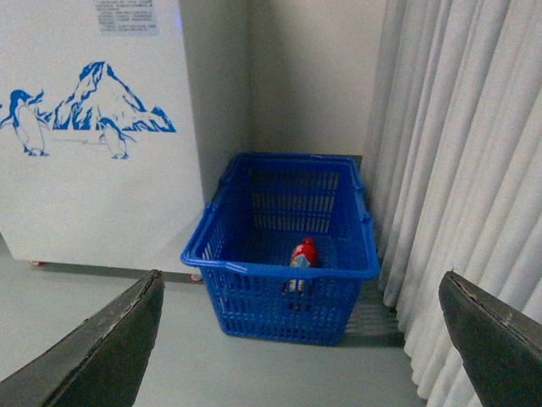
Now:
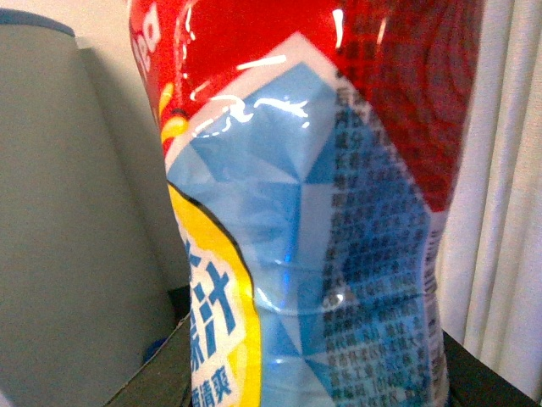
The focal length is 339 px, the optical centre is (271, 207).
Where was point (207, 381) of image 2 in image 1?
moved
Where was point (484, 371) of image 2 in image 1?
on the gripper
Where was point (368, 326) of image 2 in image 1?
moved
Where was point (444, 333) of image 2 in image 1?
on the gripper
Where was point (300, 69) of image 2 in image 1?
out of view
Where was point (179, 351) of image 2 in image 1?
on the gripper
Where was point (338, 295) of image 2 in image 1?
out of view
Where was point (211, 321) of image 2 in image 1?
moved
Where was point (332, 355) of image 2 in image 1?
out of view
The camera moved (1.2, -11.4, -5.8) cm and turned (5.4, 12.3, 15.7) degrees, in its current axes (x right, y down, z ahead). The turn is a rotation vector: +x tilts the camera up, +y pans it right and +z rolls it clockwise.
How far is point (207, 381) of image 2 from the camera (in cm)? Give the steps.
In image 1: it moved, so can't triangulate
Estimated depth ≈ 6.6 cm
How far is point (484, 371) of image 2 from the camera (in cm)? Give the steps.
In image 1: it moves with the camera, so can't triangulate
Estimated depth ≈ 6.5 cm
